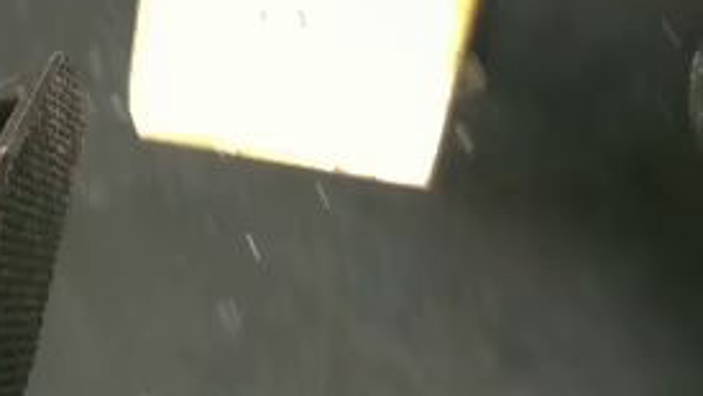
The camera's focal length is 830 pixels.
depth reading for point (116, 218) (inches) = 7.5
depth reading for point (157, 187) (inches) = 7.3
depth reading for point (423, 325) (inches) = 7.9
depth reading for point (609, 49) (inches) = 6.6
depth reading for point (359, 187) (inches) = 7.2
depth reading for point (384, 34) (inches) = 5.9
